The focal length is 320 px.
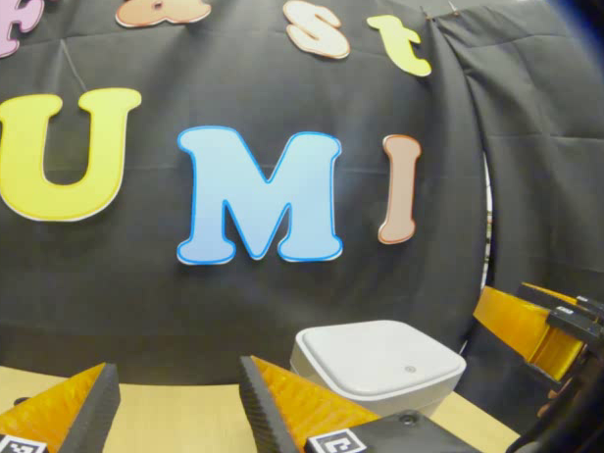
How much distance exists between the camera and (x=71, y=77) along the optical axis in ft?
1.56

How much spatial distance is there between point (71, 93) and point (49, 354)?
27.54 inches

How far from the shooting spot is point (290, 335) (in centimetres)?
72.7

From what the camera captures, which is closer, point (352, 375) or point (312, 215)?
point (352, 375)

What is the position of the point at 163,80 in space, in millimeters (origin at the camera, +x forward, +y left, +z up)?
(564, 270, 364)

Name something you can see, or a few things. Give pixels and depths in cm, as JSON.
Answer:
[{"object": "black cloth wall", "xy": [96, 285], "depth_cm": 53.4}]

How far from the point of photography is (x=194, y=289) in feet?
2.05

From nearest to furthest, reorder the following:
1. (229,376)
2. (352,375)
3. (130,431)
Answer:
1. (352,375)
2. (130,431)
3. (229,376)

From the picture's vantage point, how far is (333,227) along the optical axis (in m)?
0.71

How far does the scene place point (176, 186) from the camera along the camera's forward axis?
1.951ft

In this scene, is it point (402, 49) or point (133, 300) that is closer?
point (133, 300)

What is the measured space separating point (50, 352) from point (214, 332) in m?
0.40

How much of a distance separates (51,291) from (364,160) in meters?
0.78

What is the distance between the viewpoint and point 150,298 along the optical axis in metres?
0.58

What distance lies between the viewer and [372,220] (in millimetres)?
736

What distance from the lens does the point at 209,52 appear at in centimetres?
59.9

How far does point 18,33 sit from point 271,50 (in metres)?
0.65

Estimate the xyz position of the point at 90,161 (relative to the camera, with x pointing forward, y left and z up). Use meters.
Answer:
(0.512, 0.413, 0.156)
